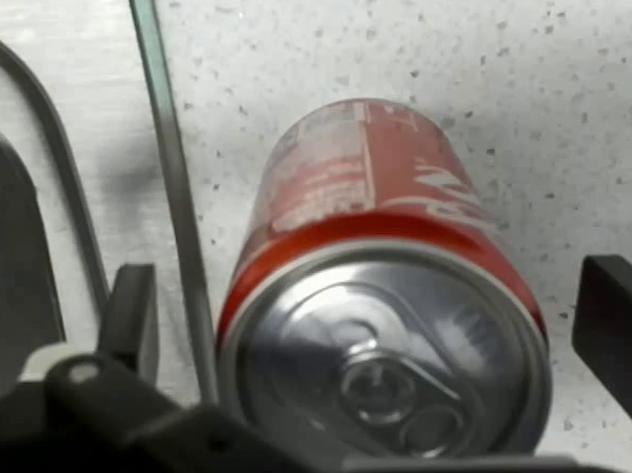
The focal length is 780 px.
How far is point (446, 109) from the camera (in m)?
0.21
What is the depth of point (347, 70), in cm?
21.4
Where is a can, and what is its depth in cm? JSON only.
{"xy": [380, 329], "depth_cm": 13.2}
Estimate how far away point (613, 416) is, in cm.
23.7
